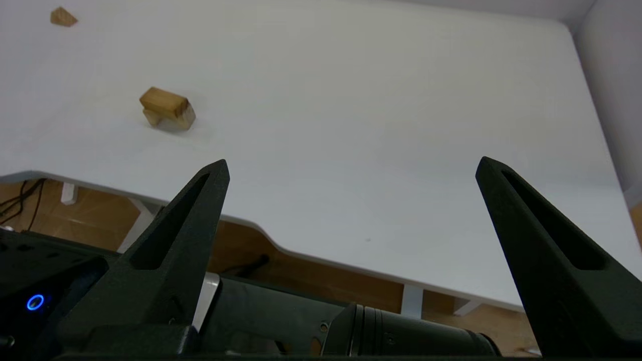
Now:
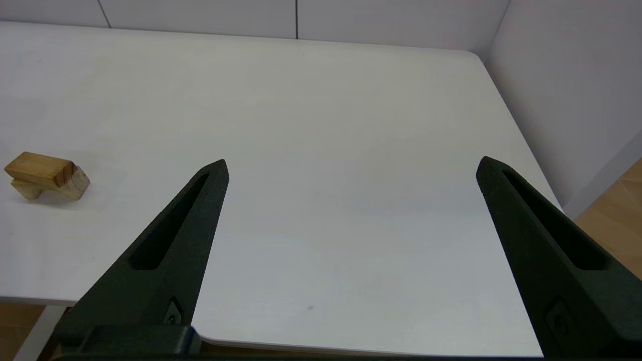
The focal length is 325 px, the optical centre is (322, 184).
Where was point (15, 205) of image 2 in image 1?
[144, 129]
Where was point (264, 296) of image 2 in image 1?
[328, 223]
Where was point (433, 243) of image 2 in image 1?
[478, 204]
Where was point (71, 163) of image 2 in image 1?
[186, 100]
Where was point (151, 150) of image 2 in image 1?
[242, 95]
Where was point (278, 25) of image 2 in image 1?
out of view
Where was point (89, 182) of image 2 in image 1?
[195, 117]
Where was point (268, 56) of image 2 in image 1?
[347, 14]
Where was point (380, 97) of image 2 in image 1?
[452, 65]
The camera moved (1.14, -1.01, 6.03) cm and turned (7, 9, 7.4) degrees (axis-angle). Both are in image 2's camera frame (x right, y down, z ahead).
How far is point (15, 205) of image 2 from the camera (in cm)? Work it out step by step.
Match in image 1: (144, 129)
Lens distortion: small
With the camera's turn undone = (144, 129) rotated by (-7, -9, -7.4) degrees = (69, 195)
Parallax in x = 69 - 15 = 54 px
Pixels from centre = 69 - 322 = -253 px
Depth = (focal length * move right - pixels from centre * move ahead) / parallax = (325 * 1.14 - (-253) * 6.03) / 54 = (370.5 - (-1525.59)) / 54 = 1896.09 / 54 = 35.1 cm
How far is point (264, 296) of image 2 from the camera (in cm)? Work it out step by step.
Match in image 1: (328, 223)
Lens distortion: small
With the camera's turn undone = (328, 223) rotated by (-7, -9, -7.4) degrees = (284, 267)
Parallax in y = 267 - 296 = -29 px
Pixels from centre = 267 - 184 = 83 px
Depth = (focal length * move down - pixels from centre * move ahead) / parallax = (325 * (-1.01) - 83 * 6.03) / (-29) = (-328.25 - 500.49) / (-29) = -828.74 / (-29) = 28.6 cm
